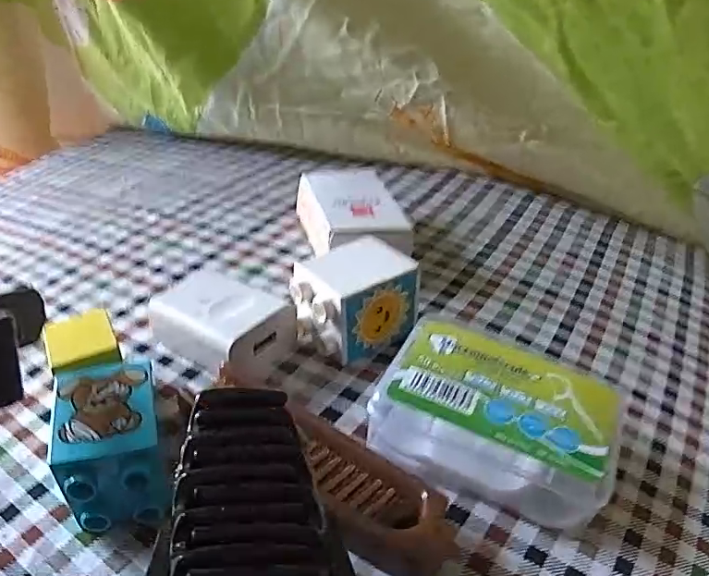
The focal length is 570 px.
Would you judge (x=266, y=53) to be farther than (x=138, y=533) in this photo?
Yes

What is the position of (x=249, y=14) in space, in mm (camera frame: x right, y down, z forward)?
(-64, -196, 365)

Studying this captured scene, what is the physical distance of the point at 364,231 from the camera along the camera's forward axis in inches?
10.18

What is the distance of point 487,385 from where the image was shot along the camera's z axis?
0.170 metres

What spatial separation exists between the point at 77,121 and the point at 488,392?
0.501 meters

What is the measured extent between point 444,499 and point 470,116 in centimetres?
27.1

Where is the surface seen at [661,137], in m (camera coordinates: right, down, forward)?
(0.181, -0.095, 0.292)

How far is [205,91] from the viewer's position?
39.0cm

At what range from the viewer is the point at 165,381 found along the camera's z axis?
20.2 centimetres

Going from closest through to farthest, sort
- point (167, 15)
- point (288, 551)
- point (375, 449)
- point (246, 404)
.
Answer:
point (288, 551) < point (246, 404) < point (375, 449) < point (167, 15)

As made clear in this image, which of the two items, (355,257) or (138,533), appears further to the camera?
(355,257)

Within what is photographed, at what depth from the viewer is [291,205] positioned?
33.5 cm

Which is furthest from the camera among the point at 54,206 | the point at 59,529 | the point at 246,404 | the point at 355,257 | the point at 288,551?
the point at 54,206

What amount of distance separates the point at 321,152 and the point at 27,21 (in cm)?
33.5

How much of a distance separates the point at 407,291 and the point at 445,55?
19.6 centimetres

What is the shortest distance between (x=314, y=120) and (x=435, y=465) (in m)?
0.287

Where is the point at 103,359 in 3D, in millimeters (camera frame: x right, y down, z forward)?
(-82, 22, 172)

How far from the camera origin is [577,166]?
0.345 meters

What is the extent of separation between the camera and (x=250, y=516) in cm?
9.2

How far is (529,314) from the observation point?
254 mm

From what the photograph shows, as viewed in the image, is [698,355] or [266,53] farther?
[266,53]

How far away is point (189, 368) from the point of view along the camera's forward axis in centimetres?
21.0

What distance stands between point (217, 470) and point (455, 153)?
317 mm
